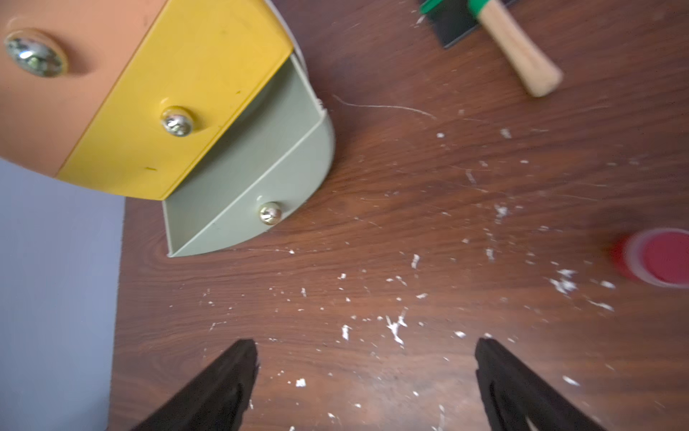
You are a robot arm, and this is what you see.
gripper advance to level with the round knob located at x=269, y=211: 15.7 cm.
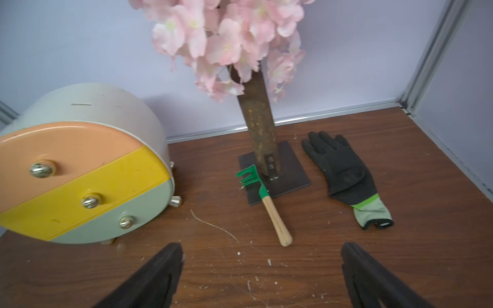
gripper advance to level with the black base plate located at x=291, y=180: 27.1 cm.
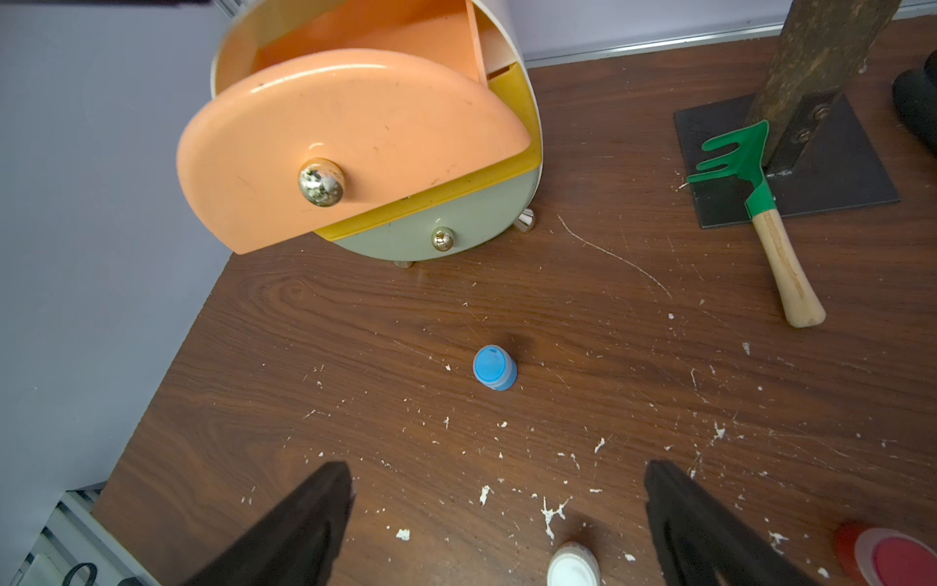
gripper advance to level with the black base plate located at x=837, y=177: 24.4 cm.
